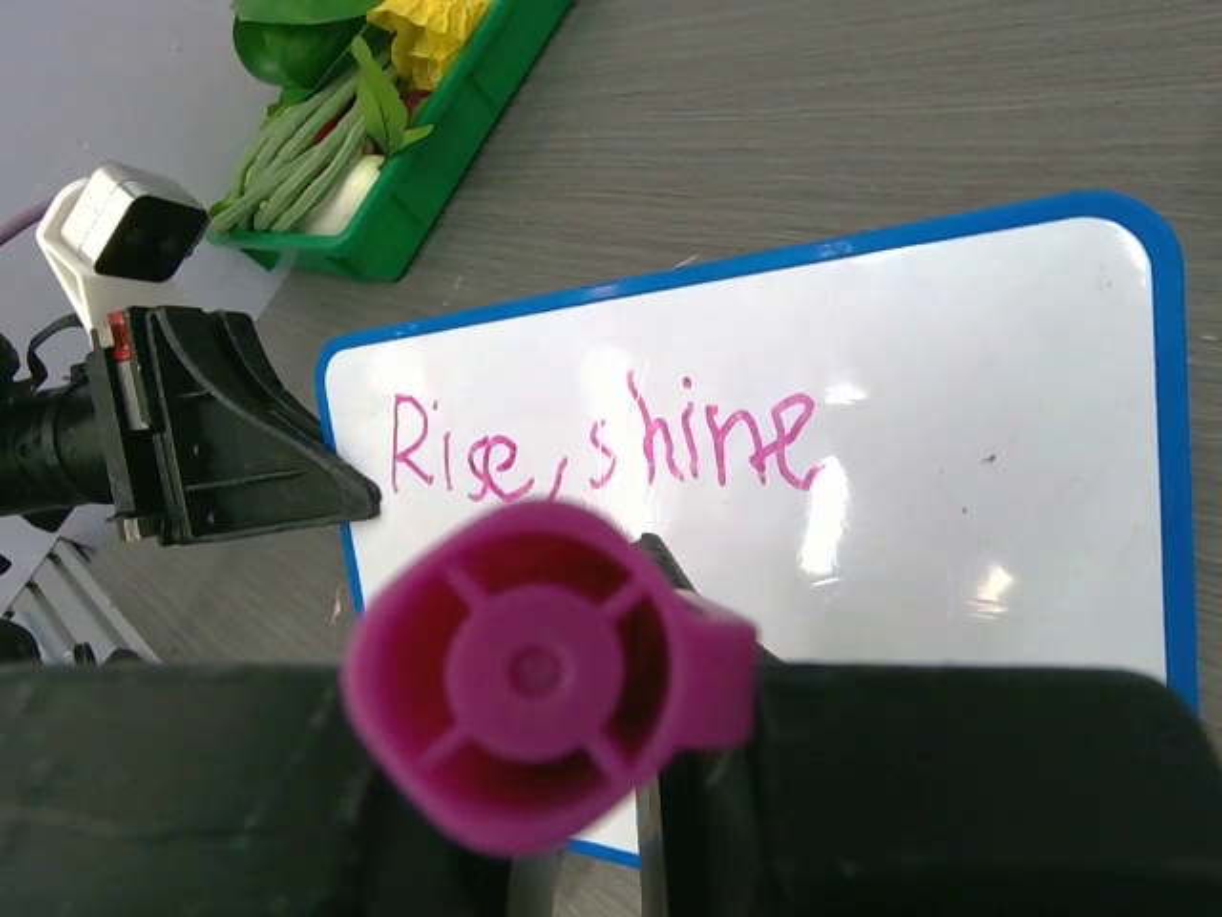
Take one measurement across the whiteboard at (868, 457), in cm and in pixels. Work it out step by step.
Real span ≈ 27.2 cm
Opposite edges: (364, 473), (1187, 447)
Span in pixels = √((1187 − 364)² + (473 − 447)²) = 823 px
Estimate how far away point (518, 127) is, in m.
0.607
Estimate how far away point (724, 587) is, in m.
0.233
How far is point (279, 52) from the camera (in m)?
0.563
